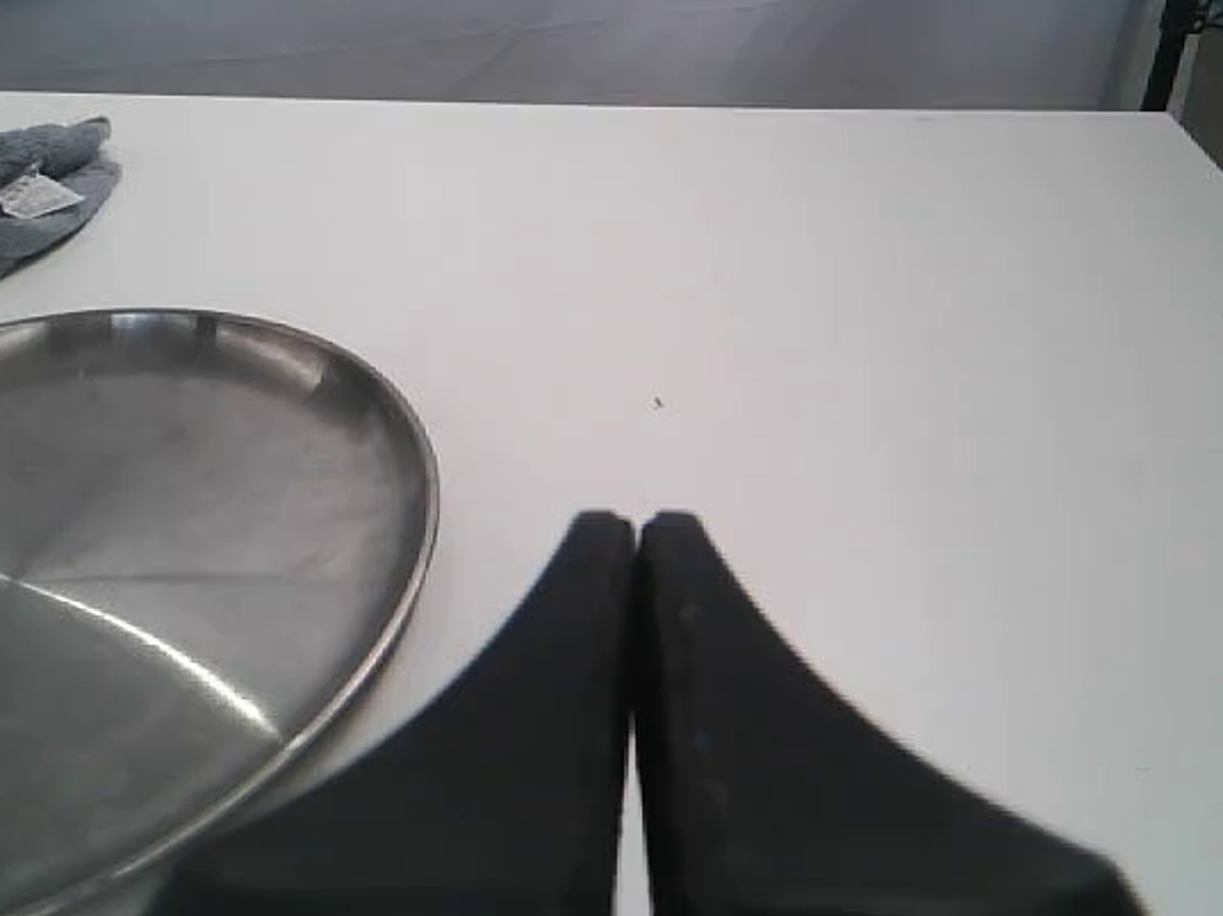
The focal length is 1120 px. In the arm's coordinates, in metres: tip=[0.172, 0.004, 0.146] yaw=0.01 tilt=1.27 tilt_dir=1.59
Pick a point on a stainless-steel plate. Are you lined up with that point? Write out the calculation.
Stainless-steel plate: pixel (121, 520)
Going straight down, the gripper lands: below the picture
Gap right in the picture ≈ -0.163 m
Gap up in the picture ≈ 0.182 m
Picture right, in the arm's axes = (cos(yaw), sin(yaw)) = (cos(0.01), sin(0.01)) = (1.000, 0.010)
Picture up, in the arm's axes = (-sin(yaw), cos(yaw)) = (-0.010, 1.000)
Move = gap right × picture right + gap up × picture up = -0.163 × (1.000, 0.010) + 0.182 × (-0.010, 1.000) = (-0.165, 0.180) m
New position = tip + move = (0.172, 0.004) + (-0.165, 0.180) = (0.007, 0.184) m
Length of the move = √((-0.165)² + 0.180²) = 0.244 m
Lined up (within 0.02 m)? 0.244 ≥ 0.02, so no
